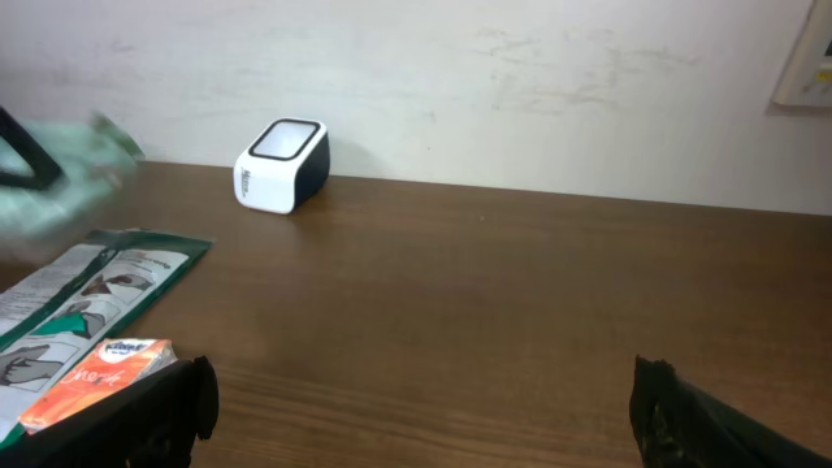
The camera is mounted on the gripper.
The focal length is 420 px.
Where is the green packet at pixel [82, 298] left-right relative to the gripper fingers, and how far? Estimate: 28.0 centimetres to the left.
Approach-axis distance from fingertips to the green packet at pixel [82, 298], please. 22.4 centimetres in the pointing direction.
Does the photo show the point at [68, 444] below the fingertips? Yes.
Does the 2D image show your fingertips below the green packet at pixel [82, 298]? Yes.
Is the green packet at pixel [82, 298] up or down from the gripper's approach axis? It's down in the gripper's frame.
